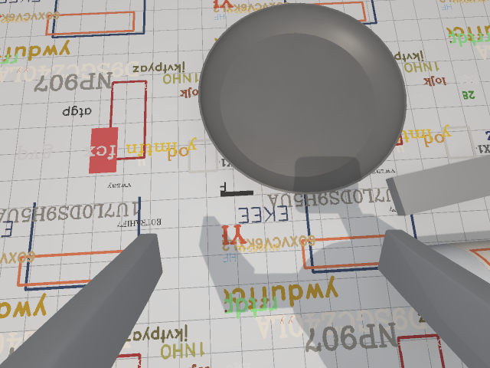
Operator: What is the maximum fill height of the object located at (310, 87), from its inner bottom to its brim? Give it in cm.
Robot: about 1.3 centimeters
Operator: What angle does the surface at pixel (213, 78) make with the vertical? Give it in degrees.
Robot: about 51 degrees
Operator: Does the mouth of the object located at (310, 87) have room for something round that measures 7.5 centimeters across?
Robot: yep
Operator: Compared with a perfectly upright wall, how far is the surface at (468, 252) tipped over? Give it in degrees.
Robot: about 29 degrees
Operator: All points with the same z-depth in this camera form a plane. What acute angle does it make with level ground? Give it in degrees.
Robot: about 10 degrees
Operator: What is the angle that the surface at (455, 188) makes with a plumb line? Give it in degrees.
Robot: about 90 degrees
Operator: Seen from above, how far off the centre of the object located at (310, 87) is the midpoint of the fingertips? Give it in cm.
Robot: about 11.6 centimeters
